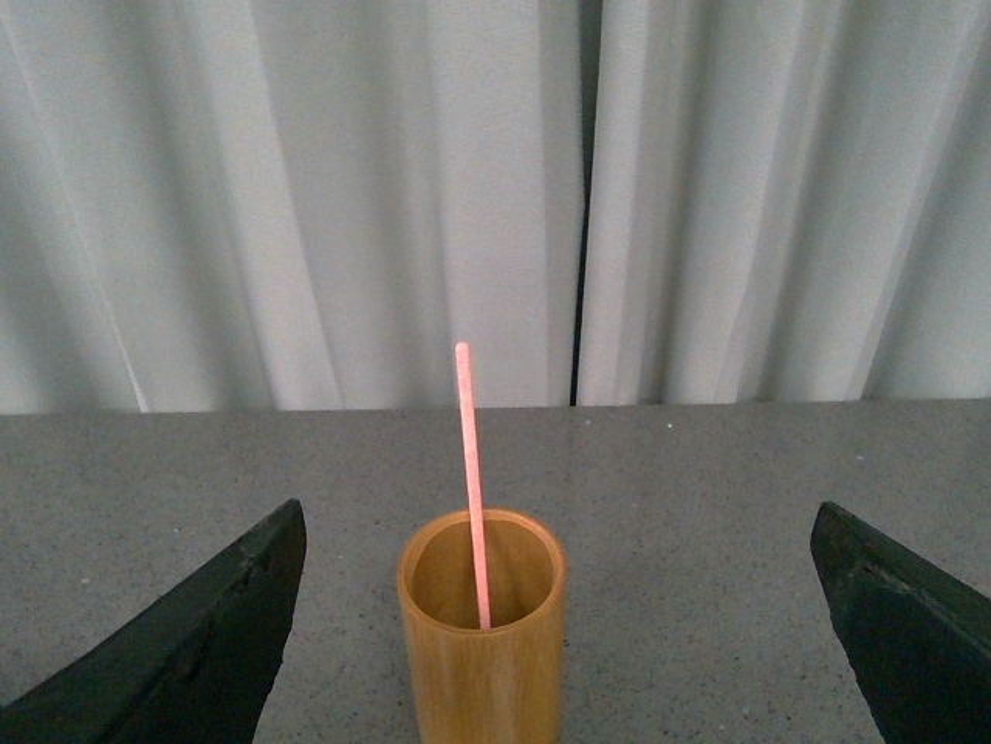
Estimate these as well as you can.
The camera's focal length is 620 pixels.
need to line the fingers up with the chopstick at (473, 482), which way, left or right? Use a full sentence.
With respect to the fingers, the chopstick at (473, 482) is located on the left.

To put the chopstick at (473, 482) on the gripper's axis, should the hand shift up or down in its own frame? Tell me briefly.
It's down.

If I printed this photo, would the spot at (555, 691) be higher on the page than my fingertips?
No.

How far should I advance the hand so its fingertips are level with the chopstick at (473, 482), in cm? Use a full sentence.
Depth-wise, along the approach, the chopstick at (473, 482) lies in front of the fingers by 16.9 cm.

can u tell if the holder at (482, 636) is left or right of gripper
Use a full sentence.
To line up with the holder at (482, 636), the gripper must shift left.

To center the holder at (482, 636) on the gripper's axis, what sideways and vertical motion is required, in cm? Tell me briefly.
The gripper should go 1.4 cm left and 15.4 cm down.

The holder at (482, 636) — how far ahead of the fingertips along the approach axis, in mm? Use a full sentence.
Only counting the approach direction, the holder at (482, 636) is forward of the fingertip plane by 95 mm.

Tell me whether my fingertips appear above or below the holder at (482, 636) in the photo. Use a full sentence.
In the photo, the fingertips are above the holder at (482, 636).

